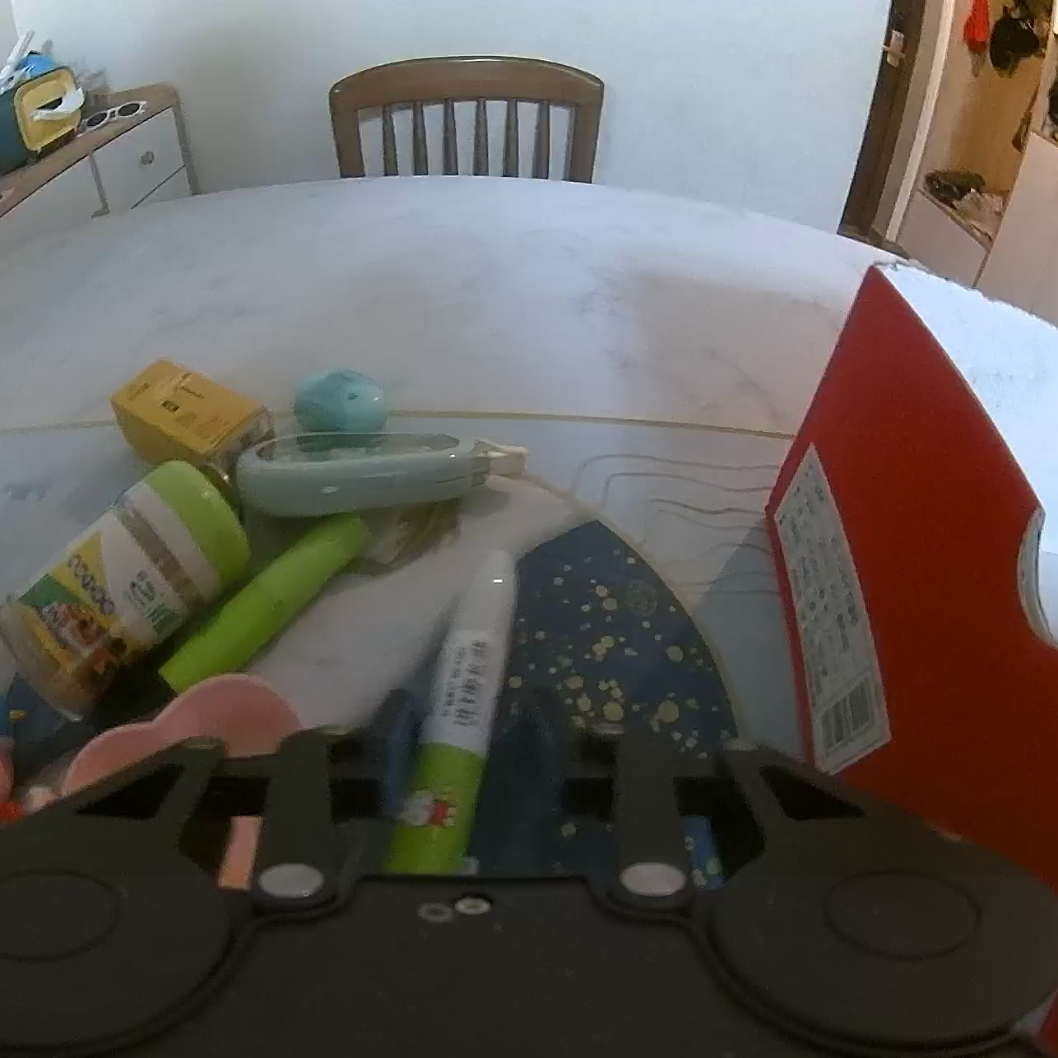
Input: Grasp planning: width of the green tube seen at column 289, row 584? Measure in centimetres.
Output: 1.8
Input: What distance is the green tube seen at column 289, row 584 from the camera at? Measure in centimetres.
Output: 18.8
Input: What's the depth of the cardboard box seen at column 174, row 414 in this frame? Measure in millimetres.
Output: 213
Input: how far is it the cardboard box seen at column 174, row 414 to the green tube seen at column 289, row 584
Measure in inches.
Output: 3.5
